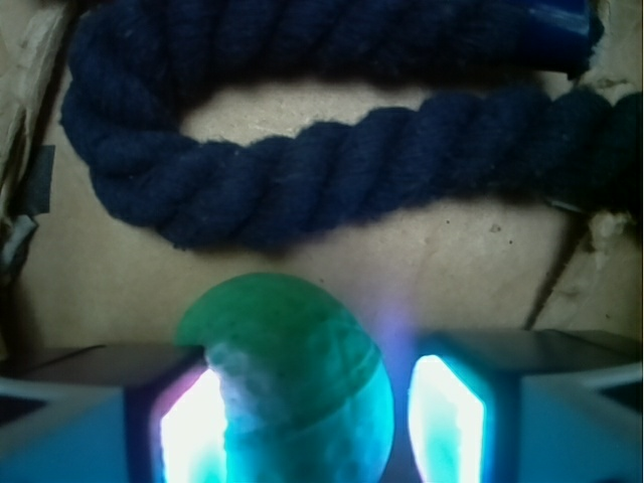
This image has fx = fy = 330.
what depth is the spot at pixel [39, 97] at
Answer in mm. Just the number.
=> 61
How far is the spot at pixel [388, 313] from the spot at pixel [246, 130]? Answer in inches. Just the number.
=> 1.8
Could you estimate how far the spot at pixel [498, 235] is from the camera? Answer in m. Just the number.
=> 0.064
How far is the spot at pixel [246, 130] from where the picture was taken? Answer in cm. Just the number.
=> 6.3
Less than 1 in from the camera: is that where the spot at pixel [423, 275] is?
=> Nope.
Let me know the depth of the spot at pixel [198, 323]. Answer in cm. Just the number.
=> 6.1
